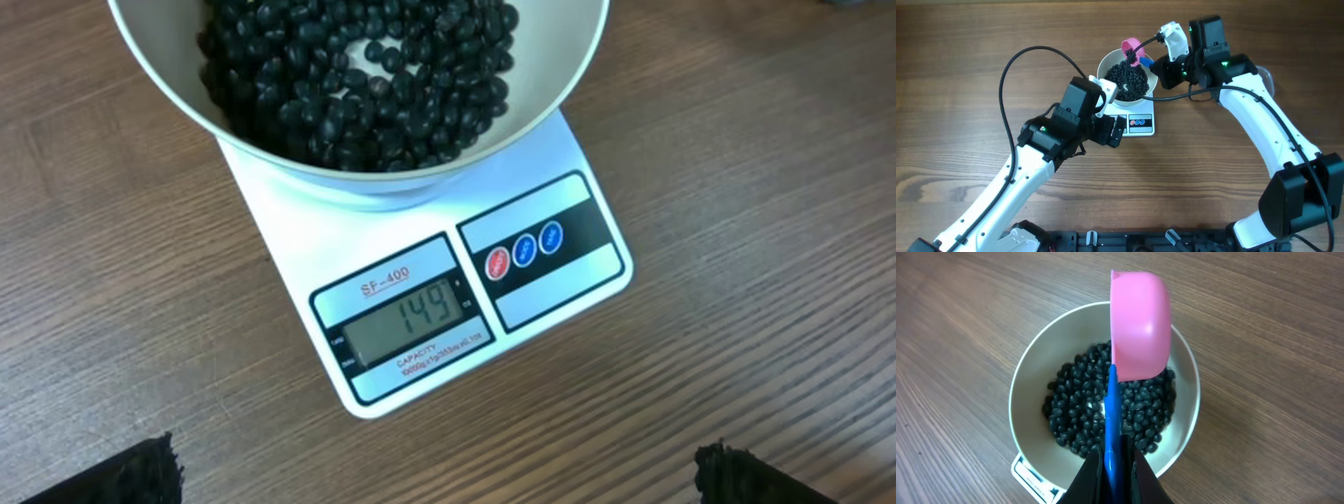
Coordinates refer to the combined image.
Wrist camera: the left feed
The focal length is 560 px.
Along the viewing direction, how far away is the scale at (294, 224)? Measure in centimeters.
25 cm, roughly.
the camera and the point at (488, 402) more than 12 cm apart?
Yes
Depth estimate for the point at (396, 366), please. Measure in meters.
The camera is 0.25 m from the point at (396, 366).
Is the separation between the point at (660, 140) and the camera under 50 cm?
Yes
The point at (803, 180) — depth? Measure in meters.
I'd say 0.31 m.
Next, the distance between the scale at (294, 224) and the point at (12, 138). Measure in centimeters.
14 cm
